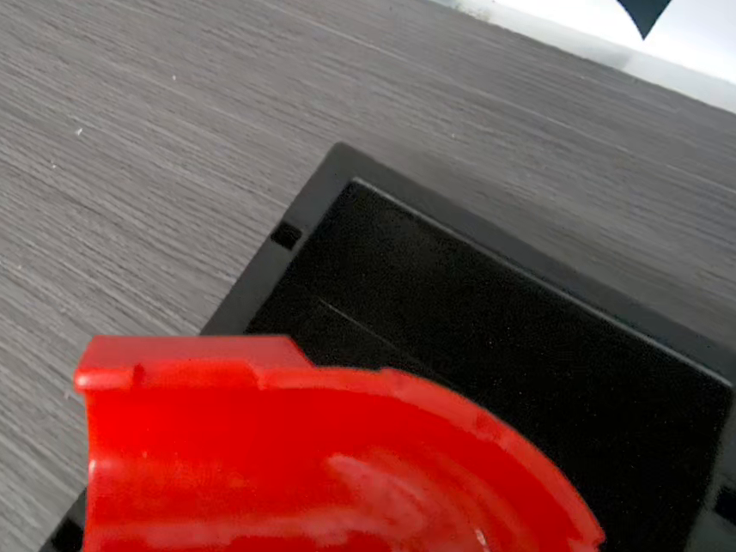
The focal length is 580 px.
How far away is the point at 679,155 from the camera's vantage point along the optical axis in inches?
12.10

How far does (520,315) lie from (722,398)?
45 millimetres

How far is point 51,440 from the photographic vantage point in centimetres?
19.6

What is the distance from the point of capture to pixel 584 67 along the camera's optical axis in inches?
12.69

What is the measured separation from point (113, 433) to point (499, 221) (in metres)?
0.227

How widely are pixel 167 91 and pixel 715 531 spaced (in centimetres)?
25.2

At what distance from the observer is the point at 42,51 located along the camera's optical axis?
0.272 m

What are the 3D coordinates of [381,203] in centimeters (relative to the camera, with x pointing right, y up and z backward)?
(0.2, 1.9, -17.3)

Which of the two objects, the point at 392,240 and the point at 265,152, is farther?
the point at 265,152

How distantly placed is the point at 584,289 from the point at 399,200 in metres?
0.050

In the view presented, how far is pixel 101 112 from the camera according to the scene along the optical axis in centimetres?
26.2

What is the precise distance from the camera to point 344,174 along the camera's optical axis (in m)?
0.169

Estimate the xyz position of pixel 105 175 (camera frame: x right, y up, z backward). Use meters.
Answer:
(-0.122, 0.044, -0.248)

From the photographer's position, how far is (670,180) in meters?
0.300

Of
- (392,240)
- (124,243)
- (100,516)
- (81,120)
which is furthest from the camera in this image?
(81,120)

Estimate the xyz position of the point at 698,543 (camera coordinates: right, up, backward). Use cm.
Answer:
(6.5, -5.2, -14.7)

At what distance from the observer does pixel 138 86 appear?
0.894 feet

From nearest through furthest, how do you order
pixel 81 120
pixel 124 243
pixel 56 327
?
pixel 56 327 → pixel 124 243 → pixel 81 120

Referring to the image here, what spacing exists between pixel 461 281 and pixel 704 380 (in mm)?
58

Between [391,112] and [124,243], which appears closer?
[124,243]

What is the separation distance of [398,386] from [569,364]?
0.117m

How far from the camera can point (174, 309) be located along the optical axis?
228 mm
